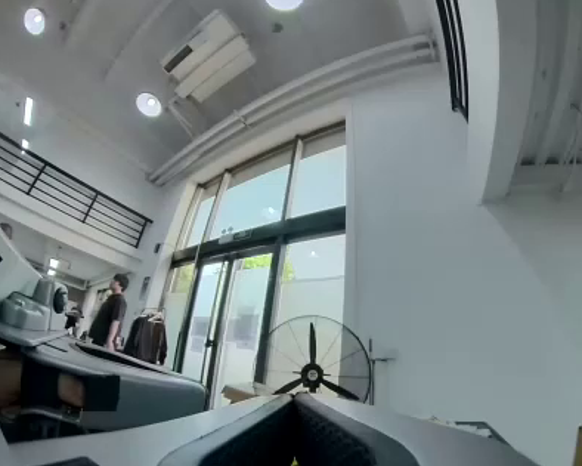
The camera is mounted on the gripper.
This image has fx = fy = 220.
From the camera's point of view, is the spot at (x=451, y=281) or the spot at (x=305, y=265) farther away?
the spot at (x=305, y=265)
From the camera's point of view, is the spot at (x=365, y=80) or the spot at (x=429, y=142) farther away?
the spot at (x=365, y=80)
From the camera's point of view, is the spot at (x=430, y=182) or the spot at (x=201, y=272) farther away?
the spot at (x=201, y=272)
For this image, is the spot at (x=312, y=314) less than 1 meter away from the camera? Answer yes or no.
no
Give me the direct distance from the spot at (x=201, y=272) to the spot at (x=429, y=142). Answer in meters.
about 3.29 meters
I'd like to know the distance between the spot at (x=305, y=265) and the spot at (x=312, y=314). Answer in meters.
about 0.55 meters
